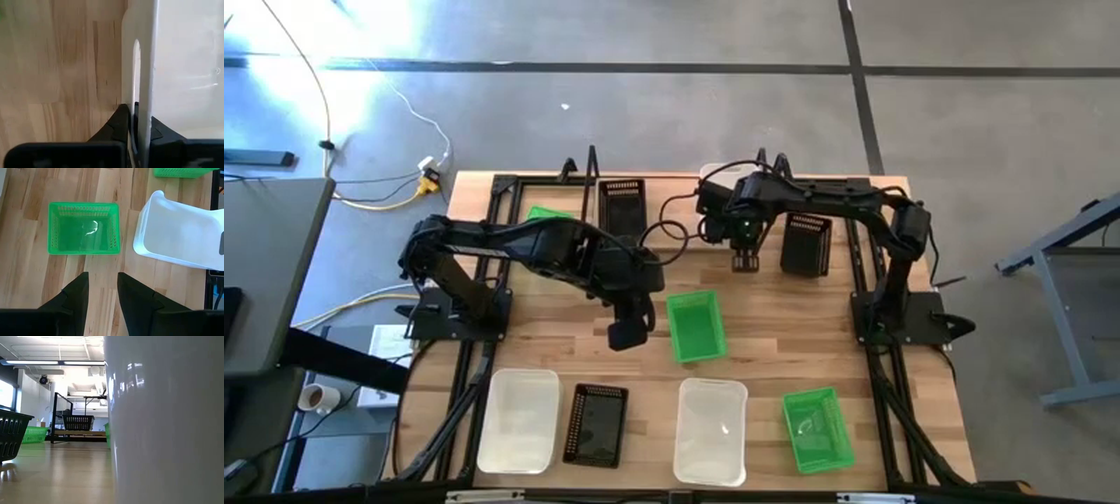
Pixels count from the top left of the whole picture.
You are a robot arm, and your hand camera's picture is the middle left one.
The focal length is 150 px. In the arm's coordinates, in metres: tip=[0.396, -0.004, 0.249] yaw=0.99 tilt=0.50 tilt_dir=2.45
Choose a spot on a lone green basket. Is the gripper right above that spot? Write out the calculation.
Lone green basket: at (83, 228)
Where the gripper would land: (90, 277)
Gap right in the picture ≈ -0.017 m
Gap up in the picture ≈ 0.120 m
Picture right, in the arm's axes = (cos(yaw), sin(yaw)) = (cos(0.99), sin(0.99)) = (0.549, 0.836)
Picture up, in the arm's axes = (-sin(yaw), cos(yaw)) = (-0.836, 0.549)
Move = gap right × picture right + gap up × picture up = -0.017 × (0.549, 0.836) + 0.120 × (-0.836, 0.549) = (-0.110, 0.052) m
New position = tip + move = (0.396, -0.004) + (-0.110, 0.052) = (0.286, 0.048) m
Distance to move = √((-0.110)² + 0.052²) = 0.122 m
Lined up (within 0.02 m)? 0.122 ≥ 0.02, so no
